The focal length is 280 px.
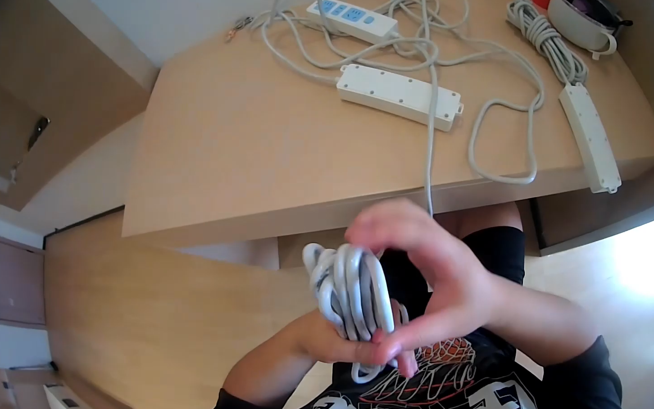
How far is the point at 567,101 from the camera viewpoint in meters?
0.28

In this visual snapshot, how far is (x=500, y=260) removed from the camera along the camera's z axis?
0.50 m

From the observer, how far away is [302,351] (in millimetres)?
257

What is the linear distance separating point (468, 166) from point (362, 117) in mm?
166

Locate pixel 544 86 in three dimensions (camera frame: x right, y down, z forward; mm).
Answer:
(345, -197, 315)

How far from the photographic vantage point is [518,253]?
49.4cm

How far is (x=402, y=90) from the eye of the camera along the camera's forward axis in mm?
348

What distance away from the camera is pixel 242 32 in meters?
0.52

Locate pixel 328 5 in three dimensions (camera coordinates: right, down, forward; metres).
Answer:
(-0.007, -0.364, 0.412)

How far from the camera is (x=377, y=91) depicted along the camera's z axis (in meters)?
0.36

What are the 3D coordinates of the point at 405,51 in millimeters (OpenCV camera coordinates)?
(125, -256, 398)

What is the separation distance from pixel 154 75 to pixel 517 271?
997mm

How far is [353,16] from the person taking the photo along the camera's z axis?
1.305ft

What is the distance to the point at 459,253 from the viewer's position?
0.17m

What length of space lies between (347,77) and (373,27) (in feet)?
0.38
